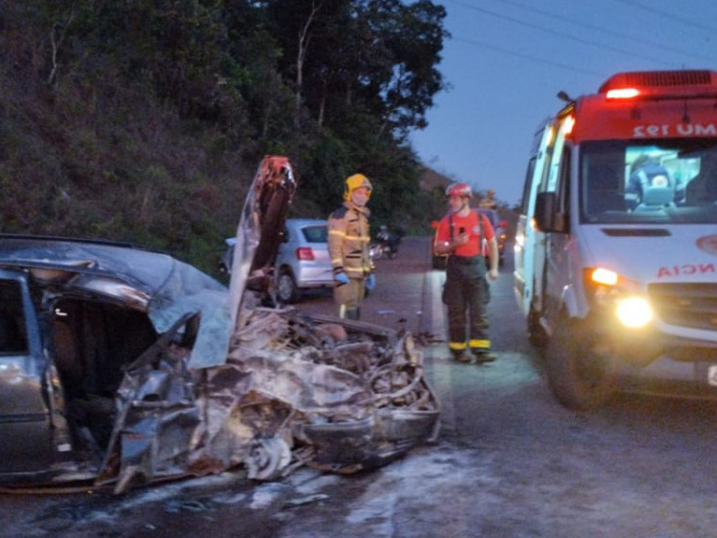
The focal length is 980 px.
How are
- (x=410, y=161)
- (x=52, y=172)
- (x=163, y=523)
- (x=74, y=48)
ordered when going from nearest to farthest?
(x=163, y=523) → (x=52, y=172) → (x=74, y=48) → (x=410, y=161)

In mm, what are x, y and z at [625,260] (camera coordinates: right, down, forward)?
(1938, -63, 7271)

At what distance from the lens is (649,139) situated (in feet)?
27.1

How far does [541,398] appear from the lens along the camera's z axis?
8.59m

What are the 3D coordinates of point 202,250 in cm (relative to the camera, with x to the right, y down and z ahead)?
(-313, -36, 1947)

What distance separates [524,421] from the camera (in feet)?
25.4

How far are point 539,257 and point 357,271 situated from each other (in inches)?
71.3

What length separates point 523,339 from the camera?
1181 cm

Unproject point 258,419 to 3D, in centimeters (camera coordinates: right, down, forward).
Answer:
(-63, 95, 612)

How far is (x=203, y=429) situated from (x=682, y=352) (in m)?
3.37

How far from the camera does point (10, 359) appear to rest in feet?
18.2

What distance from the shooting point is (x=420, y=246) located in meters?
36.9

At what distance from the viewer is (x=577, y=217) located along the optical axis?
801 centimetres

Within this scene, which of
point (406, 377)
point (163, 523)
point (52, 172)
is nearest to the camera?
point (163, 523)

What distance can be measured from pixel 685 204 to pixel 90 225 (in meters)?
10.9

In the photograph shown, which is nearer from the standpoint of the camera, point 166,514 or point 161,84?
point 166,514

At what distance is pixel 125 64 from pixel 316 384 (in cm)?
2054

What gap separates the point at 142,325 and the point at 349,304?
3.47m

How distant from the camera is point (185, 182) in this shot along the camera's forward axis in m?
23.3

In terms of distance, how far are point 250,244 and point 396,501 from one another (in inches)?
81.4

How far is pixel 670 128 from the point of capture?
8.25m

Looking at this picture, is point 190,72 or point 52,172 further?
point 190,72

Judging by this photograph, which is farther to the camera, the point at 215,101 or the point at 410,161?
the point at 410,161
